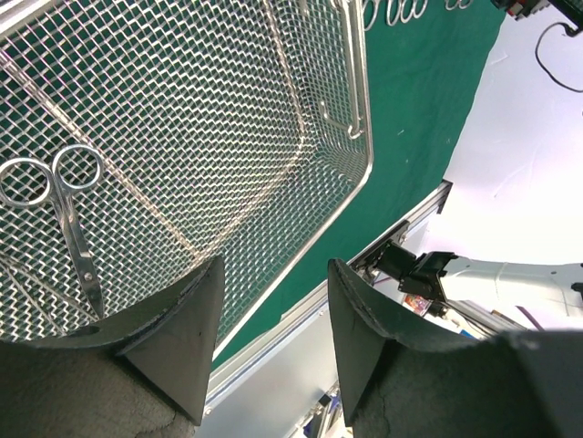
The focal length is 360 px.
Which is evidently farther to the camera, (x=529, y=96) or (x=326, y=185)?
(x=529, y=96)

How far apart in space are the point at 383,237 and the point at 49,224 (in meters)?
0.581

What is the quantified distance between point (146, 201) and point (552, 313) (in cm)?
53.2

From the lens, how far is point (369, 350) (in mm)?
73

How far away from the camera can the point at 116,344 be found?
6.1 cm

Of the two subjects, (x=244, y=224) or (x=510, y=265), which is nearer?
(x=244, y=224)

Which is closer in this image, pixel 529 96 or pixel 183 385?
pixel 183 385

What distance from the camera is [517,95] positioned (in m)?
0.700

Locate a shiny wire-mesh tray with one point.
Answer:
[209, 119]

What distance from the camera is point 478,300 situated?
56.9 cm

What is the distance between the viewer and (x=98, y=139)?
203 mm

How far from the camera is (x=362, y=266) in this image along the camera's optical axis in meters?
0.666

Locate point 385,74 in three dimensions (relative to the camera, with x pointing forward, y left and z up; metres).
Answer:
(0.407, -0.110, 0.170)

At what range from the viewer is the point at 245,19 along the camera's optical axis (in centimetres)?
23.6

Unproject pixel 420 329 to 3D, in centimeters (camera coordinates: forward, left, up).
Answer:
(7.5, -2.7, -2.2)

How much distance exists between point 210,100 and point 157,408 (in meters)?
0.214

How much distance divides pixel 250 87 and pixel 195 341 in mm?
212

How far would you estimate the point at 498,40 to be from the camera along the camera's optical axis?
2.240 feet
